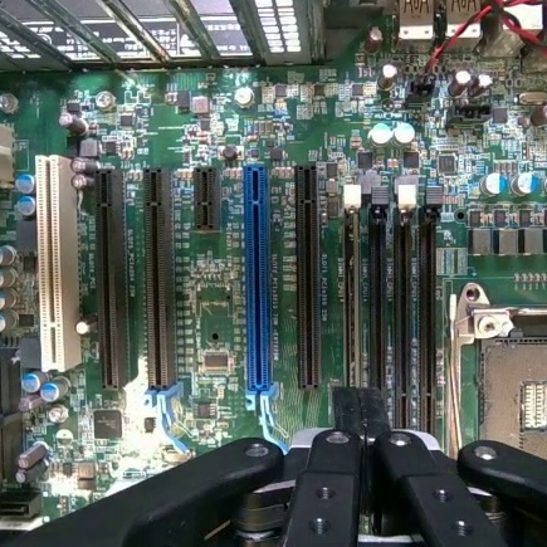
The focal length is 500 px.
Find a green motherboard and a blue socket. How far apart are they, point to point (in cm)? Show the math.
Green motherboard: pixel (218, 333), depth ≈ 20.6 cm
Blue socket: pixel (255, 282), depth ≈ 19.9 cm
Offset across the image ≈ 2.7 cm
Depth offset = 20.6 - 19.9 = 0.7 cm
Total distance = sqrt(offset across the image^2 + depth offset^2) = sqrt(2.7^2 + 0.7^2) = 2.8 cm
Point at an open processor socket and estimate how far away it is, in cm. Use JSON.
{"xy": [541, 389], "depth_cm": 20.2}
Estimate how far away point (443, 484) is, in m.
0.089
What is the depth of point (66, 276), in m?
0.196
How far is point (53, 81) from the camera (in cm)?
20.2
